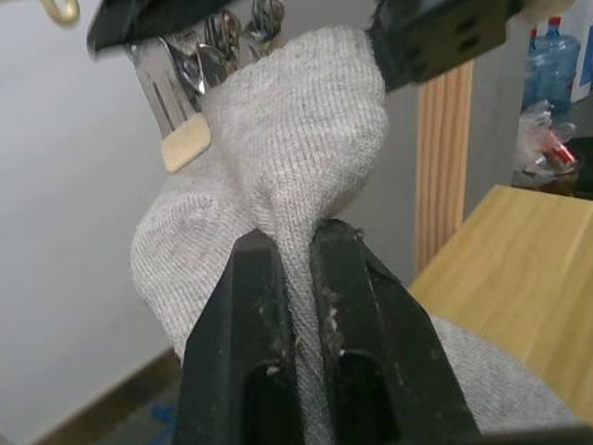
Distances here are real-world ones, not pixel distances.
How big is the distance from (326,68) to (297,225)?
40mm

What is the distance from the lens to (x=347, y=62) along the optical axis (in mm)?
115

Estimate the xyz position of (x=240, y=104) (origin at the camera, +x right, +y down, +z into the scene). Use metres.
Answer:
(-0.014, -0.029, 0.123)

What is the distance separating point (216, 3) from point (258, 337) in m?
0.088

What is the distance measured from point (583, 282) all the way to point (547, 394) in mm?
385

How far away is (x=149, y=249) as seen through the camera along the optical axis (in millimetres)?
117

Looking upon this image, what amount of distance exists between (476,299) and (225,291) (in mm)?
385

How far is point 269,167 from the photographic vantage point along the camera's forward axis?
0.341 feet

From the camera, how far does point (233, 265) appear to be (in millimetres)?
86

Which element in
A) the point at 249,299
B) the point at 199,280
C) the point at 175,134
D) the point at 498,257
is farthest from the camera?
the point at 498,257

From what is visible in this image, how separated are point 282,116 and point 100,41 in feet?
0.182

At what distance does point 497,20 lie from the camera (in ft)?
0.422

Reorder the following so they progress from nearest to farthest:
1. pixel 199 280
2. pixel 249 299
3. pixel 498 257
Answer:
pixel 249 299, pixel 199 280, pixel 498 257

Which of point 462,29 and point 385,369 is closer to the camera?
point 385,369

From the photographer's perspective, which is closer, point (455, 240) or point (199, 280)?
point (199, 280)

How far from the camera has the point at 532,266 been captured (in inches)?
18.17

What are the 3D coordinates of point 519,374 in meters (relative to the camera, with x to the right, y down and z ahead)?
(0.045, 0.030, 0.104)

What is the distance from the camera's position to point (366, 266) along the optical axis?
8.2 centimetres

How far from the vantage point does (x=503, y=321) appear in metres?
0.403

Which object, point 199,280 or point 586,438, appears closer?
point 586,438

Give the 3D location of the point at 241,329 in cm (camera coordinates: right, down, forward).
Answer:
(-0.8, 1.5, 7.0)

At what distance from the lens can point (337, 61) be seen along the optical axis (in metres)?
0.115
